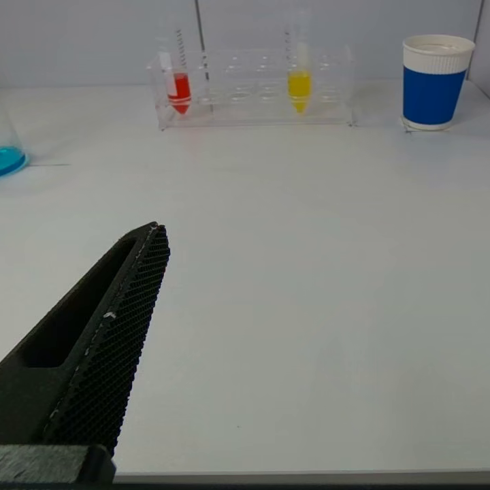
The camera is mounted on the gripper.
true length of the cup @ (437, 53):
10.9 cm
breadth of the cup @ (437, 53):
6.3 cm
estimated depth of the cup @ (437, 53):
46.0 cm
